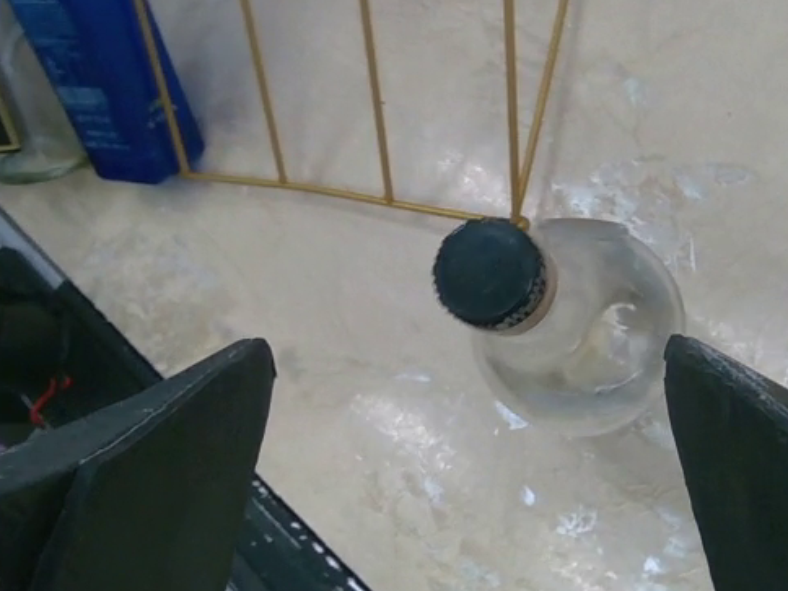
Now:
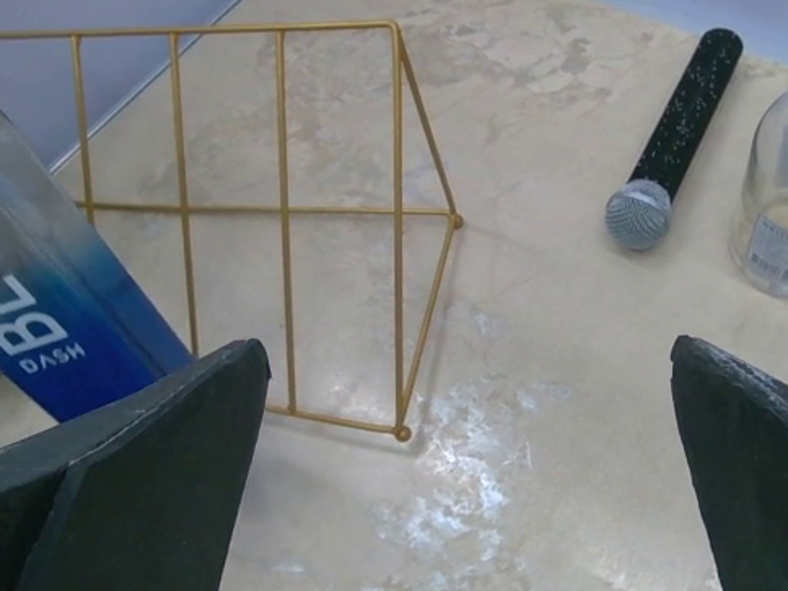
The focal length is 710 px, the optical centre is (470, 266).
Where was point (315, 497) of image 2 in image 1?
[437, 301]
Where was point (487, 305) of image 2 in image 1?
[638, 66]
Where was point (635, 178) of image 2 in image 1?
out of view
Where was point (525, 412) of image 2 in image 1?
[688, 203]
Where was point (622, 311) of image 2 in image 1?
out of view
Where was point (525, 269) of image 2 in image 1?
[689, 16]
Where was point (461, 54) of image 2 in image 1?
out of view
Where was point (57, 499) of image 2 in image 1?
on the gripper
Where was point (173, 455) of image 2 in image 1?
on the gripper
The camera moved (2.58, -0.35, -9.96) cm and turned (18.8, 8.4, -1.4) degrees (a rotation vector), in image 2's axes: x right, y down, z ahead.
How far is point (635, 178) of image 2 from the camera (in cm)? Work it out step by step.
Same point in image 1: out of view, so can't triangulate
Estimated depth: about 56.3 cm
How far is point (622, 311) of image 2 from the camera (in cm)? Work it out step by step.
Same point in image 1: out of view, so can't triangulate
Estimated depth: about 54.5 cm
